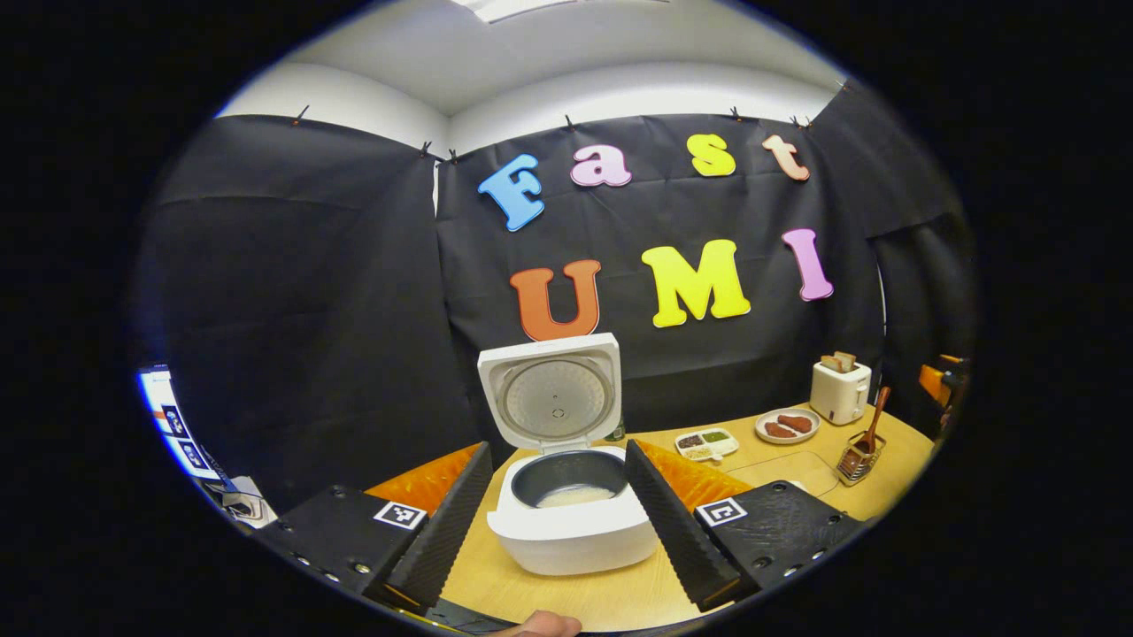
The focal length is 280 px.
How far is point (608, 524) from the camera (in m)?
0.216
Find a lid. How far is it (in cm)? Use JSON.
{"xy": [549, 379], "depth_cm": 45.0}
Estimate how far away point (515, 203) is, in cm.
92.3
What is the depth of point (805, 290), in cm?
68.4
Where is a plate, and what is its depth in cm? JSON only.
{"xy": [768, 417], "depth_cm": 60.6}
